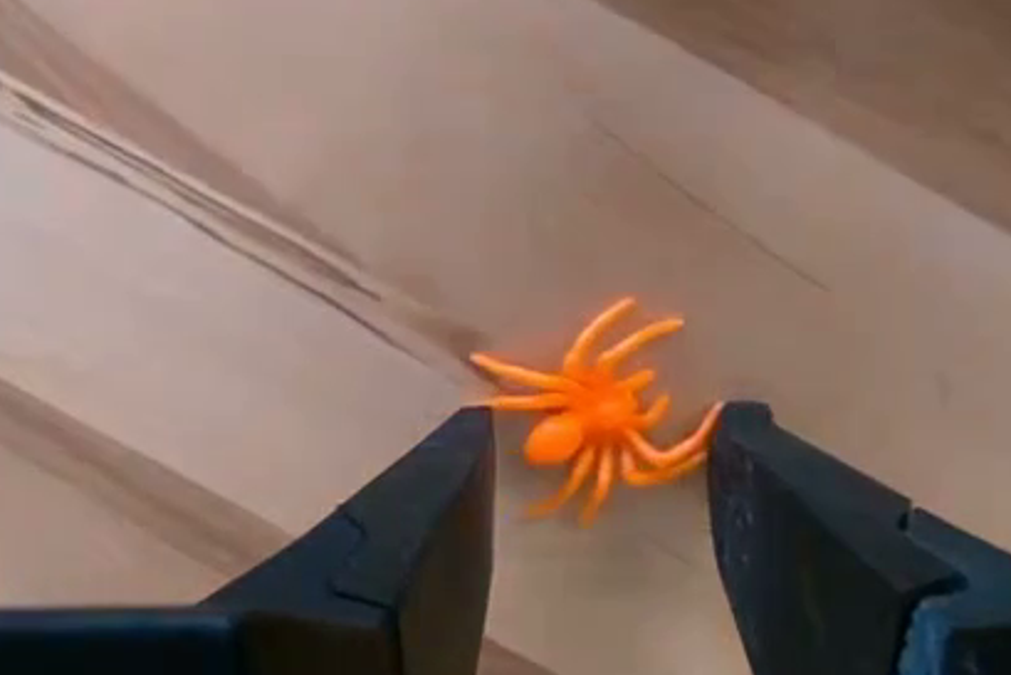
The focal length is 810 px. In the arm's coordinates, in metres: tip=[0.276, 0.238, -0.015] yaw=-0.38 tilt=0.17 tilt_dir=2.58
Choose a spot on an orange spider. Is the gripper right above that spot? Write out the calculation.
Orange spider: at (589, 406)
Where the gripper would land: (610, 440)
Gap right in the picture ≈ -0.003 m
Gap up in the picture ≈ 0.007 m
Picture right, in the arm's axes = (cos(yaw), sin(yaw)) = (cos(-0.38), sin(-0.38)) = (0.929, -0.371)
Picture up, in the arm's axes = (-sin(yaw), cos(yaw)) = (0.371, 0.929)
Move = gap right × picture right + gap up × picture up = -0.003 × (0.929, -0.371) + 0.007 × (0.371, 0.929) = (0.000, 0.008) m
New position = tip + move = (0.276, 0.238) + (0.000, 0.008) = (0.276, 0.246) m
Distance to move = √(0.000² + 0.008²) = 0.008 m
Lined up (within 0.02 m)? 0.008 < 0.02, so yes
